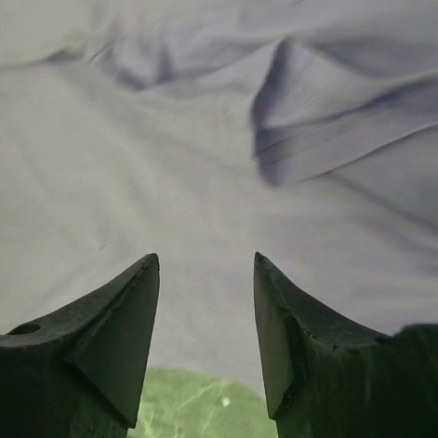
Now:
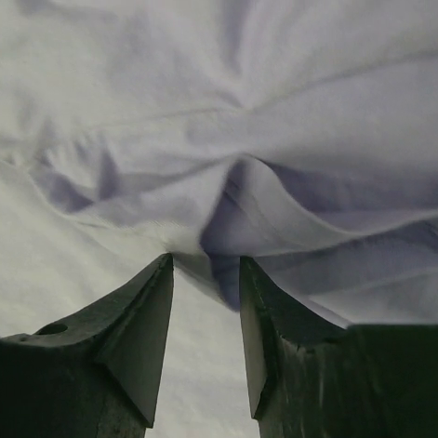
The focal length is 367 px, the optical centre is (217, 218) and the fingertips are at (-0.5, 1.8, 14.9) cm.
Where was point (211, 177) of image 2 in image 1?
[260, 56]
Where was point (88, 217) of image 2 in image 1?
[151, 95]
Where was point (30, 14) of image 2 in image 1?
out of view
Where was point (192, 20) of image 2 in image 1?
out of view
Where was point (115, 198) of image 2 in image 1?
[172, 83]
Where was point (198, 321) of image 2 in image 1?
[233, 210]
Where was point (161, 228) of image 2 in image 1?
[217, 99]
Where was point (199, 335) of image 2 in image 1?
[233, 224]
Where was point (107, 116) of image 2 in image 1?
[169, 10]
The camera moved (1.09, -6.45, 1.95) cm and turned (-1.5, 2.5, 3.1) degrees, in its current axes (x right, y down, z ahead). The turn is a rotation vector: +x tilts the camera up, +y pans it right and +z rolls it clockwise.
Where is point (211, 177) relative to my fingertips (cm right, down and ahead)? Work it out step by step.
Match in image 1: (260, 56)
Lens distortion: small
With the camera's turn undone = (260, 56) rotated by (1.5, -2.5, -3.1) degrees = (235, 43)
Parallax in y = 43 - 177 = -134 px
Pixels from centre = 43 - 218 = -175 px
Depth = (focal length * move down - pixels from centre * move ahead) / parallax = (367 * (-6.45) - (-175) * 1.95) / (-134) = (-2367.15 - (-341.25)) / (-134) = -2025.9 / (-134) = 15.1 cm
Right of the camera = (x - centre x) * depth / focal length = (211 - 217) * 15.1 / 367 = -0.2 cm
Down from the camera = (y - centre y) * depth / focal length = (177 - 218) * 15.1 / 367 = -1.7 cm
Offset = (right, down, depth) - fingertips = (-0.2, -1.7, 15.1) - (-0.5, 1.8, 14.9) = (0.3, -3.5, 0.2) cm
If I closed now, would that point be between the fingertips? no
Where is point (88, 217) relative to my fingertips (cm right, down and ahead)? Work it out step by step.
Match in image 1: (151, 95)
Lens distortion: small
With the camera's turn undone = (151, 95) rotated by (1.5, -2.5, -3.1) degrees = (127, 87)
Parallax in y = 87 - 217 = -130 px
Pixels from centre = 87 - 218 = -131 px
Depth = (focal length * move down - pixels from centre * move ahead) / parallax = (367 * (-6.45) - (-131) * 1.95) / (-130) = (-2367.15 - (-255.45)) / (-130) = -2111.7 / (-130) = 16.2 cm
Right of the camera = (x - centre x) * depth / focal length = (88 - 217) * 16.2 / 367 = -5.7 cm
Down from the camera = (y - centre y) * depth / focal length = (217 - 218) * 16.2 / 367 = 0.0 cm
Offset = (right, down, depth) - fingertips = (-5.7, 0.0, 16.2) - (-0.5, 1.8, 14.9) = (-5.2, -1.8, 1.3) cm
If I closed now, would that point be between the fingertips? no
